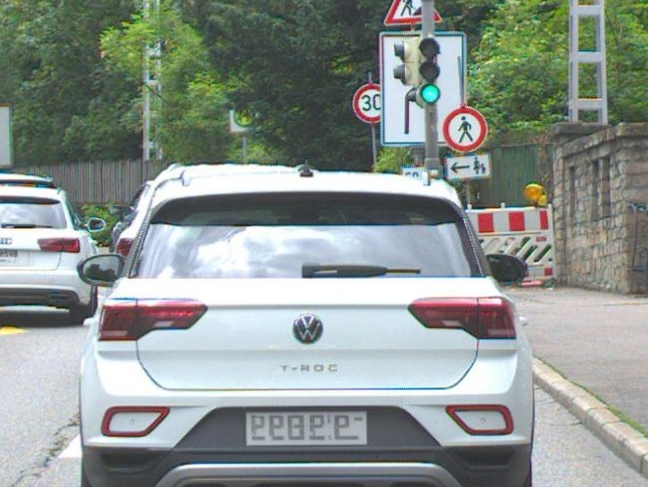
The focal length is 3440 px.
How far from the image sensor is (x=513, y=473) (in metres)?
12.5

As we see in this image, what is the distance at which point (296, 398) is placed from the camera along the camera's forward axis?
12407 mm

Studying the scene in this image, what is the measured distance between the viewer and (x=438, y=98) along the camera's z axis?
49.2 m

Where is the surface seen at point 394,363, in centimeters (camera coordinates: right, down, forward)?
(25, 43, 1244)

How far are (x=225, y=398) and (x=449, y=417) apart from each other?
81 centimetres

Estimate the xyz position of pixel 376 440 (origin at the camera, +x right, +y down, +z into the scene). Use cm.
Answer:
(19, 70, 1239)

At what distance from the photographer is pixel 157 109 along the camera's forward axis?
78.6 m

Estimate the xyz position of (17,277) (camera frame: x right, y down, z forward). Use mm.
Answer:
(-3120, 339, 35199)

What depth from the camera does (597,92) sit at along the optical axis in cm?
4978

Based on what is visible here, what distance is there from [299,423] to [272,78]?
183 feet

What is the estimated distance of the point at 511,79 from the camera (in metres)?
49.8

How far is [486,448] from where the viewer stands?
40.7ft

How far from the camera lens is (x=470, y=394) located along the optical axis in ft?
40.9

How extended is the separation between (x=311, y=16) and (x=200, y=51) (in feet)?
48.6

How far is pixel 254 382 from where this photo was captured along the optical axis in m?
12.4
